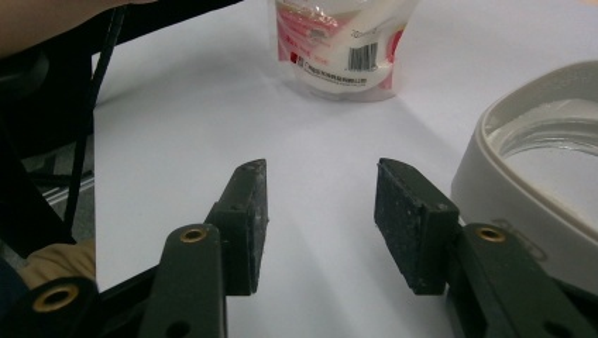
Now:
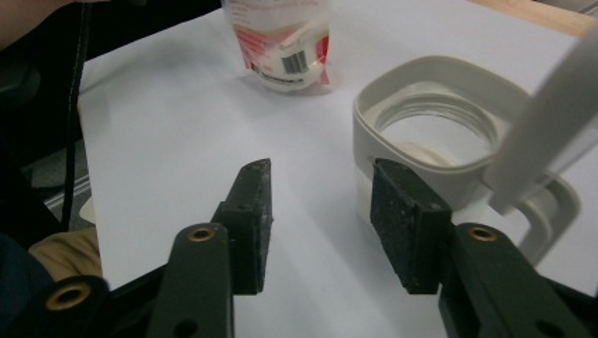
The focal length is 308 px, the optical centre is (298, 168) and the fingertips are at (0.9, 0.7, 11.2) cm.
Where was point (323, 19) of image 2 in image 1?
[410, 6]
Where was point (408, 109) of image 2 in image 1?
[536, 138]
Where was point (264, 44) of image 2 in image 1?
[327, 28]
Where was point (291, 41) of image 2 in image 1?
[369, 28]
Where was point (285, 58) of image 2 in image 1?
[355, 49]
